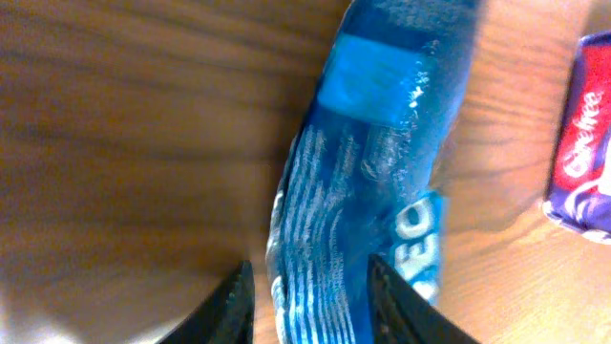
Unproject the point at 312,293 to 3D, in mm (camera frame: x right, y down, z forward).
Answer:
(3, 35, 87)

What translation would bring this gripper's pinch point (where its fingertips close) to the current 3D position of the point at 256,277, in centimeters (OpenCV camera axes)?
(-1.4, -0.2, 0.2)

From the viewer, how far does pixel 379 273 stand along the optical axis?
3.16 inches

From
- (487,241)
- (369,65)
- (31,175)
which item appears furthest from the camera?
(487,241)

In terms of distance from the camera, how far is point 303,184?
8.7 centimetres

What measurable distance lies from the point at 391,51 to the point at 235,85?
4.4cm

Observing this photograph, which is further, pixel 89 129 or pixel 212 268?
pixel 212 268

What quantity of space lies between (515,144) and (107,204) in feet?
0.675

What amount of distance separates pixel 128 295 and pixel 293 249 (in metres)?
0.044

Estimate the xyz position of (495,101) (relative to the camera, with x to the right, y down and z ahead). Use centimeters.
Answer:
(10.1, -3.6, 16.1)

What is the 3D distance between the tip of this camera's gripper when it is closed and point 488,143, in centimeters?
13.1

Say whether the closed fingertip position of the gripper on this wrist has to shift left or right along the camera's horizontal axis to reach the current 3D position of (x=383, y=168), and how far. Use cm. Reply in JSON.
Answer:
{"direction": "right", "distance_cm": 2.4}

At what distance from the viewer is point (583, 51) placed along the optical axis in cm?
20.3

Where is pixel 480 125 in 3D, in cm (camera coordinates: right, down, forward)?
(9.1, -2.3, 15.7)

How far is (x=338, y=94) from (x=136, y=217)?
62mm

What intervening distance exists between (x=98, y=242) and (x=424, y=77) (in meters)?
0.097

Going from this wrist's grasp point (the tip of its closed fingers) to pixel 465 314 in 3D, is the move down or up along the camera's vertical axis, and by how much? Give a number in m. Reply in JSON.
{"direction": "down", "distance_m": 0.052}

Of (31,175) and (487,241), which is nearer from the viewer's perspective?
(31,175)

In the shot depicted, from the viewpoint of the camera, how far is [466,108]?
14.7 centimetres

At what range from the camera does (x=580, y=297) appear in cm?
32.5

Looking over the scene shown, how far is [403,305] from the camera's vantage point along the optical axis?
64 mm

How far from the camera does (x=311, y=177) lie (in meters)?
0.087

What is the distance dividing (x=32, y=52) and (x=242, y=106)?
0.148 ft

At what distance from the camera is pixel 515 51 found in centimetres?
16.3

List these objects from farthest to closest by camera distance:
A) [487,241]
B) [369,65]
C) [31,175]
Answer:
1. [487,241]
2. [369,65]
3. [31,175]

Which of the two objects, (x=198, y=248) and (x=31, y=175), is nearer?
(x=31, y=175)

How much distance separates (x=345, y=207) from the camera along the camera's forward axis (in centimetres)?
8.9
